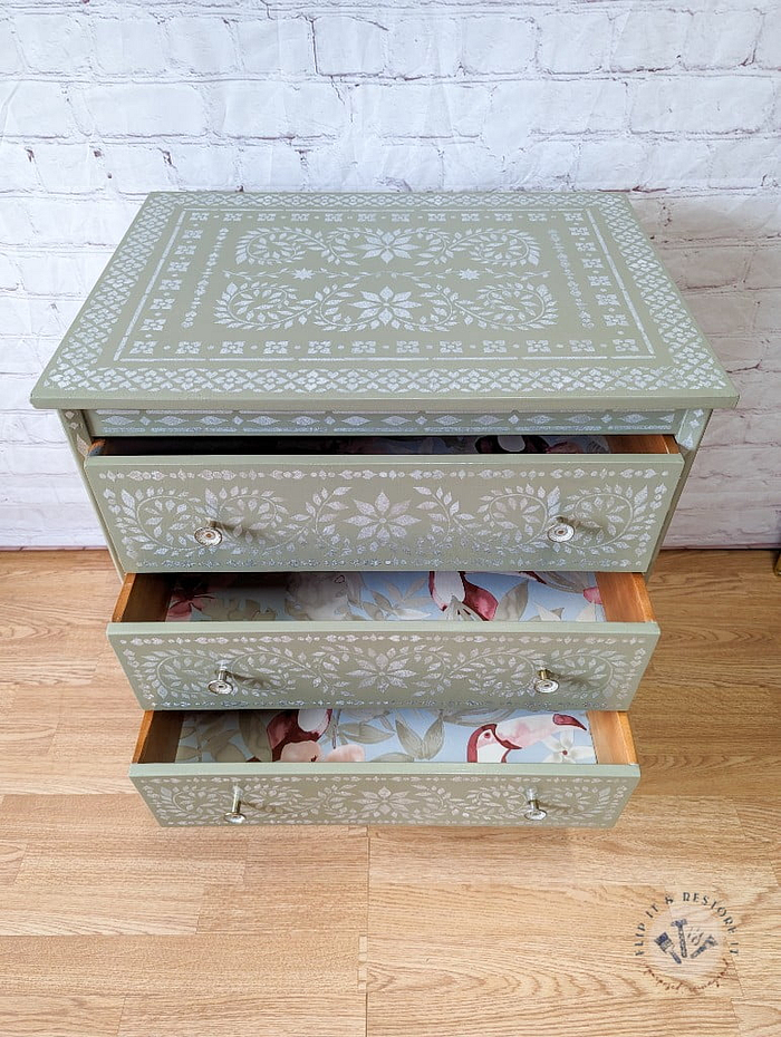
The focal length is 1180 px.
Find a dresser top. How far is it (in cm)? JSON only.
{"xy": [384, 309], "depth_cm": 149.5}
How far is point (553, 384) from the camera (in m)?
1.40
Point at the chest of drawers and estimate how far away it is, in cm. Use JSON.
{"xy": [384, 498], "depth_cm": 145.0}
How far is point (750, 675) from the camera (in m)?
1.98
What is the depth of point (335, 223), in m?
1.64
